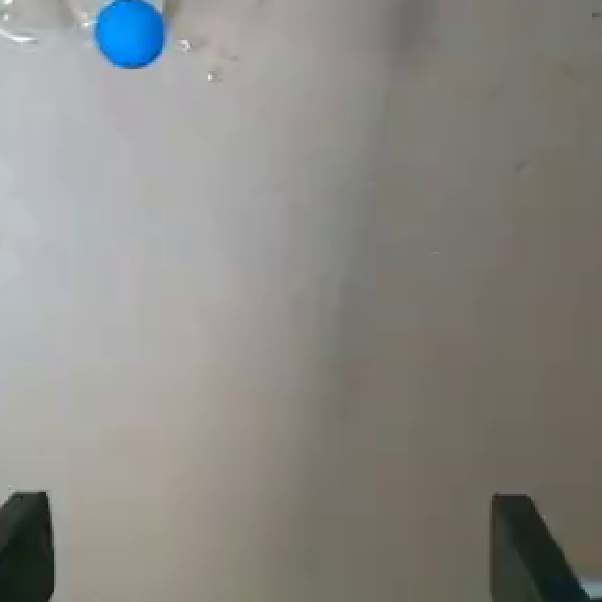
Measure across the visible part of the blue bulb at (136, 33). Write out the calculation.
Physical span ≈ 3.3 cm
Endpoints: (95, 33), (164, 33)
Span in the image = 164 - 95 = 69 px
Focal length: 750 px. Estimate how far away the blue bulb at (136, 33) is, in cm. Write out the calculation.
Distance = focal length * physical span / span in the image = 750 * 3.3 / 69 = 35.9 cm
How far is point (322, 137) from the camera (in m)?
0.56
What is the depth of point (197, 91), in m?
0.56
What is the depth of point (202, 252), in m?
0.58
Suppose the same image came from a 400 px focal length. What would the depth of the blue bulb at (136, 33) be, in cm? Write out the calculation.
Distance = focal length * physical span / span in the image = 400 * 3.3 / 69 = 19.1 cm
